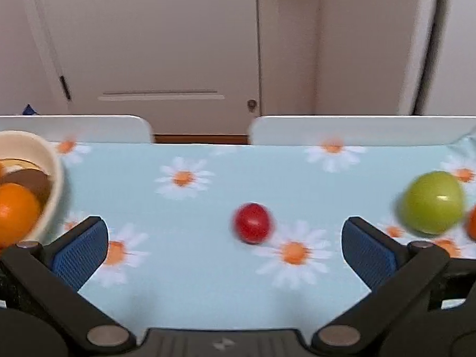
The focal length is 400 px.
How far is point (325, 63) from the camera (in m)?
1.149
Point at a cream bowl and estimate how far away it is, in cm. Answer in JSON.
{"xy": [53, 168], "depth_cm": 36.5}
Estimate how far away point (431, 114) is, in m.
0.454
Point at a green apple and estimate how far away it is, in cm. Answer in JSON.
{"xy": [432, 201], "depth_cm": 28.6}
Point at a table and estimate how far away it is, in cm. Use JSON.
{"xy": [196, 184], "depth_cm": 37.9}
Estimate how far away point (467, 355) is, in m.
0.045
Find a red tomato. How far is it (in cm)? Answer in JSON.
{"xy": [252, 222], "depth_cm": 31.3}
